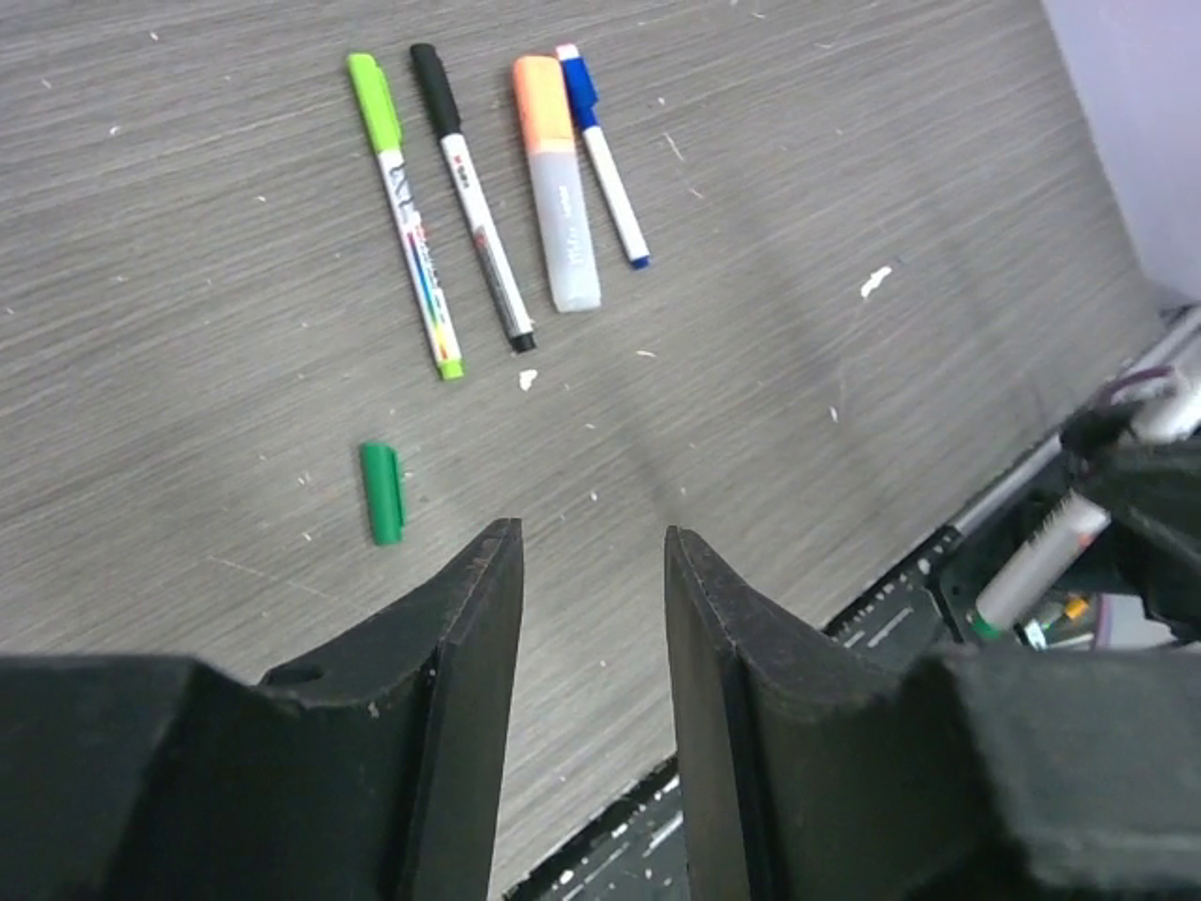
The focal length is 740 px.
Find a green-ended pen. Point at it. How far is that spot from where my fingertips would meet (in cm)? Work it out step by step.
Where the fingertips would meet: at (589, 537), depth ≈ 14.9 cm
Green-ended pen: at (368, 79), depth ≈ 30.6 cm
Ahead = object depth - fingertip depth = 30.6 - 14.9 = 15.7 cm
Right of the fingertips ≈ -9.5 cm
Down from the fingertips ≈ -17.4 cm
Distance = sqrt(ahead^2 + right^2 + down^2) = sqrt(15.7^2 + (-9.5)^2 + (-17.4)^2) = 25.3 cm
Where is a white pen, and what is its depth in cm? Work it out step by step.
Location: (426, 66)
Edge pixels: (419, 44), (525, 349)
Apparent size = sqrt((525 - 419)^2 + (349 - 44)^2) = 323 px
True size ≈ 14.0 cm
Depth = focal length * true size / apparent size = 740 * 14.0 / 323 = 32.1 cm
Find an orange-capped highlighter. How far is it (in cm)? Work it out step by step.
Location: (545, 111)
Edge pixels: (534, 56), (579, 310)
Apparent size = sqrt((579 - 534)^2 + (310 - 56)^2) = 258 px
True size ≈ 11.7 cm
Depth = focal length * true size / apparent size = 740 * 11.7 / 258 = 33.6 cm
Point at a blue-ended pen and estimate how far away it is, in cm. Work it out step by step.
Location: (582, 94)
Edge pixels: (565, 46), (638, 267)
Apparent size = sqrt((638 - 565)^2 + (267 - 46)^2) = 233 px
True size ≈ 10.9 cm
Depth = focal length * true size / apparent size = 740 * 10.9 / 233 = 34.6 cm
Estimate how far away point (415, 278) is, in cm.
31.0
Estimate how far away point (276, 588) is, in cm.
28.3
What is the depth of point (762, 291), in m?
0.401
